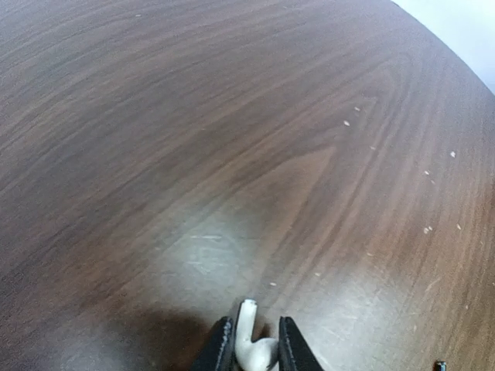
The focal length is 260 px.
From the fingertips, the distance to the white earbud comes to 1.1 centimetres.
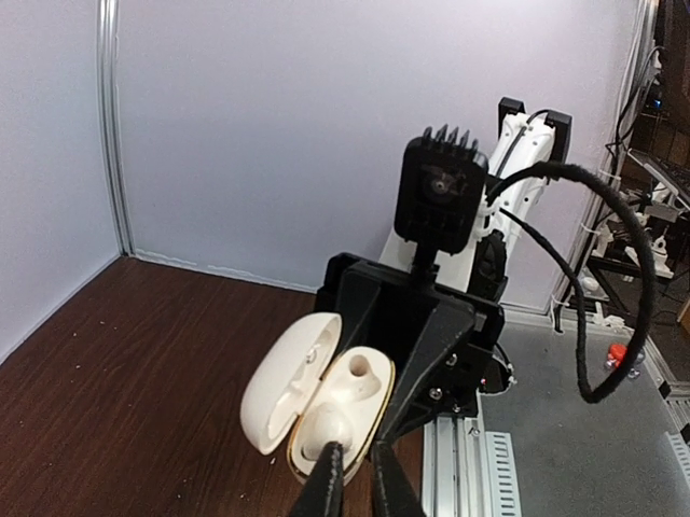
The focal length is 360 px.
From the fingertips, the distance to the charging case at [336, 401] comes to 2.2 centimetres.
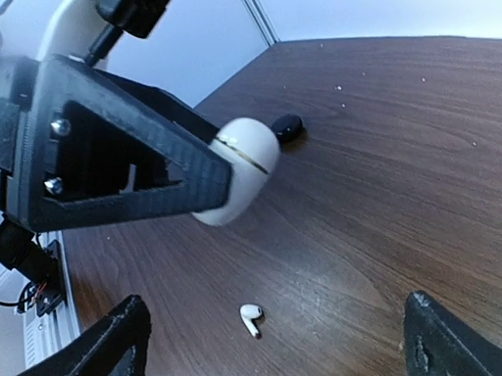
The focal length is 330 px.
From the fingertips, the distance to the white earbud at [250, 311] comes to 20.1 centimetres.
